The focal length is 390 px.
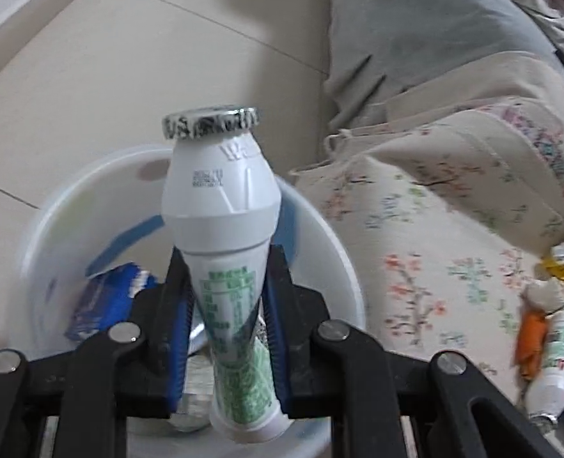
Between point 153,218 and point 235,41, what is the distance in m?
0.673

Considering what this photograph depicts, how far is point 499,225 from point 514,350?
11.1 cm

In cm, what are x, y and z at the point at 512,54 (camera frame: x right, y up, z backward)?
(22.1, 14.7, -29.4)

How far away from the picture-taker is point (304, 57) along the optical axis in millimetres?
888

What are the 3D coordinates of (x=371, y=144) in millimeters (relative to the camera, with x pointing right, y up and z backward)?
(83, 75, -348)

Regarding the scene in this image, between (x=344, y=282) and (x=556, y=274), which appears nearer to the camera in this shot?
(x=344, y=282)

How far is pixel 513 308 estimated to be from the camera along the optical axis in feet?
0.919

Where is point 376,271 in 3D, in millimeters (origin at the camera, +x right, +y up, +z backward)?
(57, -26, -233)

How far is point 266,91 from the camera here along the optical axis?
761 mm

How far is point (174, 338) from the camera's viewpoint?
81mm

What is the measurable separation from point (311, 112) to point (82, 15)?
1.692 feet

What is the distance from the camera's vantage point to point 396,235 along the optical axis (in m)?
0.244

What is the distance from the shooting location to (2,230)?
1.327 feet

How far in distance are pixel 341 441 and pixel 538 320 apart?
29.5cm

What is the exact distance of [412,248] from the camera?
0.244 metres

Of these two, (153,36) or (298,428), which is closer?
(298,428)

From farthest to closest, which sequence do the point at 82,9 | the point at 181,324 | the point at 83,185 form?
1. the point at 82,9
2. the point at 83,185
3. the point at 181,324

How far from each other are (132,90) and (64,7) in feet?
0.872

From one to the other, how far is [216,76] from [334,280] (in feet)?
1.959

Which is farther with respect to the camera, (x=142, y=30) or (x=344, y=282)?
(x=142, y=30)

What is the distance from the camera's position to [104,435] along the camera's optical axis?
0.052 metres

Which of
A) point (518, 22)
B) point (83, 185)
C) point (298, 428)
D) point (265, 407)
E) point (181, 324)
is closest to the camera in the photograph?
point (181, 324)

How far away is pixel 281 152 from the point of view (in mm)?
699
